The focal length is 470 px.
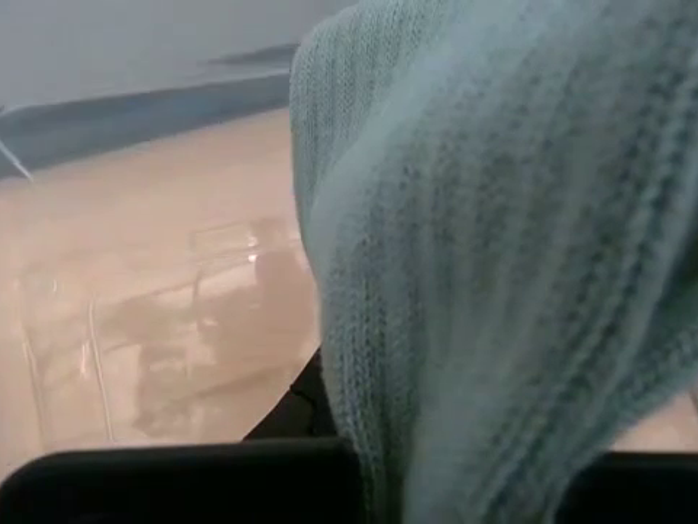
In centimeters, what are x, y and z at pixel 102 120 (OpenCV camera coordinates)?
(-10.8, -6.2, 19.9)

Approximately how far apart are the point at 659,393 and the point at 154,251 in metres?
0.182

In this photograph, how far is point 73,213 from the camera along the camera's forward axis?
0.191 metres

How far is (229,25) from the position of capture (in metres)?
0.217

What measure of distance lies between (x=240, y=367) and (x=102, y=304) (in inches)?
2.47

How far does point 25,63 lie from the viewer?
19.7 centimetres

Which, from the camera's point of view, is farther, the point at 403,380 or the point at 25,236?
the point at 25,236

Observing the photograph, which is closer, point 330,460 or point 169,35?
point 330,460

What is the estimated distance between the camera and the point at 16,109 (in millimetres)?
192

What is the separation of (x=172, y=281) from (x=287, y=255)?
0.050m

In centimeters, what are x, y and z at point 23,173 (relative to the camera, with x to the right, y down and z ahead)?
(-13.8, -3.7, 18.9)

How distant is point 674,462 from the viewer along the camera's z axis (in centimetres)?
3.6

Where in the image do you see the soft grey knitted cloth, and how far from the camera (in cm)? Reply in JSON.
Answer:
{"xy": [531, 248], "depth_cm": 6.0}

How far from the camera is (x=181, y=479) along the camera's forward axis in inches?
1.35

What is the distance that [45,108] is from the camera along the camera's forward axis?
0.638 ft

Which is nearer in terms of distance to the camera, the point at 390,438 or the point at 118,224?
the point at 390,438

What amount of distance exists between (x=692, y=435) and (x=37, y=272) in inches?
12.10

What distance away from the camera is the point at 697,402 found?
23.7cm
